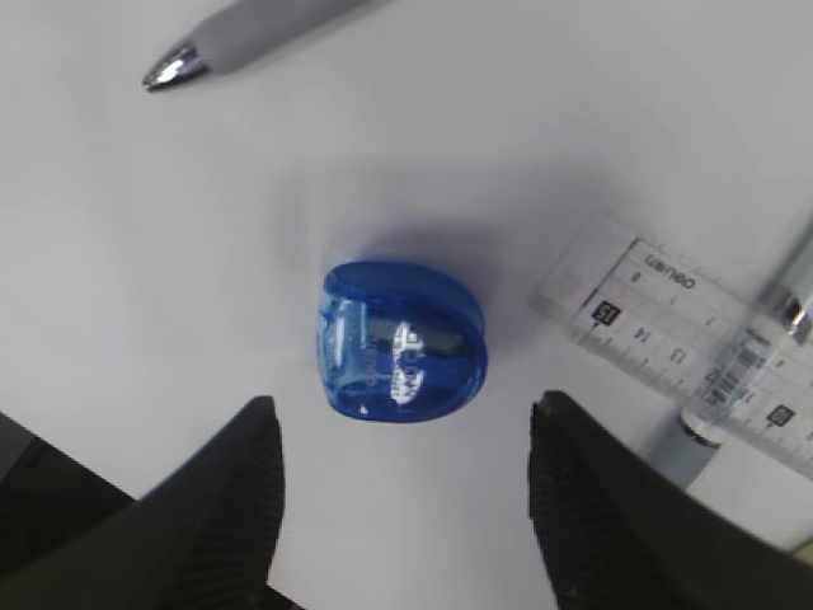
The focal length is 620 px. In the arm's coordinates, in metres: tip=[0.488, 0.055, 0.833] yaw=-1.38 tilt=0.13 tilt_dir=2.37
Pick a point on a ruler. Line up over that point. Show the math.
Ruler: pixel (692, 343)
Spot straight below the gripper: (412, 347)
Error right in the image ≈ 0.062 m
Error up in the image ≈ 0.001 m
Image right, in the arm's axes = (cos(yaw), sin(yaw)) = (cos(-1.38), sin(-1.38)) = (0.190, -0.982)
Image up, in the arm's axes = (-sin(yaw), cos(yaw)) = (0.982, 0.190)
Move = error right × image right + error up × image up = 0.062 × (0.190, -0.982) + 0.001 × (0.982, 0.190) = (0.013, -0.061) m
Goal = tip + move = (0.488, 0.055) + (0.013, -0.061) = (0.501, -0.006) m
Distance to move = √(0.013² + (-0.061)²) = 0.062 m
Lined up already (within 0.02 m)? 0.062 ≥ 0.02, so no
